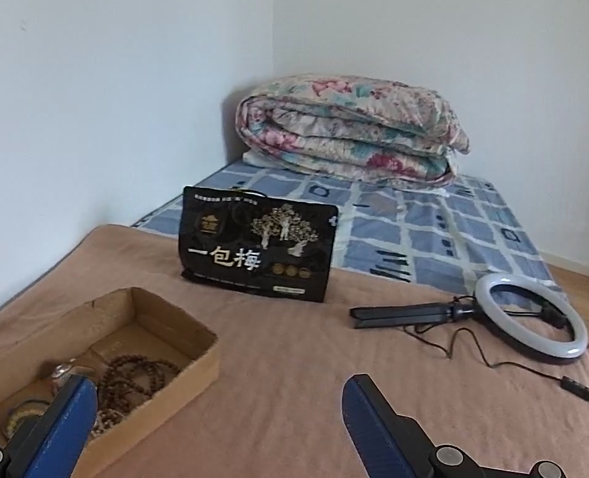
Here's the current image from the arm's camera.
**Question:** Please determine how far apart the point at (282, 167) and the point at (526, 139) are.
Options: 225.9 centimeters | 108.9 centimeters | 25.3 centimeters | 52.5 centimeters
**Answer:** 108.9 centimeters

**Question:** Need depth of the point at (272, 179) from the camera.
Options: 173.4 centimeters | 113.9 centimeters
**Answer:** 113.9 centimeters

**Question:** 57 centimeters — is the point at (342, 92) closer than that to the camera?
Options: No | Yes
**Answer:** No

